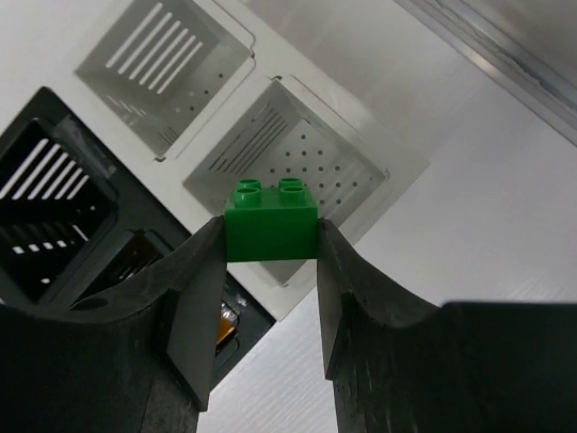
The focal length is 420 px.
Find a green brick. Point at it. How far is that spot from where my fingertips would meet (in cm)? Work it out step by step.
Where the fingertips would meet: at (271, 230), depth ≈ 14.9 cm
Green brick: at (273, 223), depth ≈ 14.4 cm
Ahead = object depth - fingertip depth = 14.4 - 14.9 = -0.5 cm
Right of the fingertips ≈ 0.1 cm
Down from the fingertips ≈ -0.3 cm
Straight-line distance = √(ahead² + right² + down²) = √((-0.5)² + 0.1² + (-0.3)²) = 0.6 cm
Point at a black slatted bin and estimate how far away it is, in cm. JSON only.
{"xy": [31, 198], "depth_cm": 29.0}
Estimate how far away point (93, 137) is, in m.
0.232
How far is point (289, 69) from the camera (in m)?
0.211
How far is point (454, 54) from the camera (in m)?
0.322
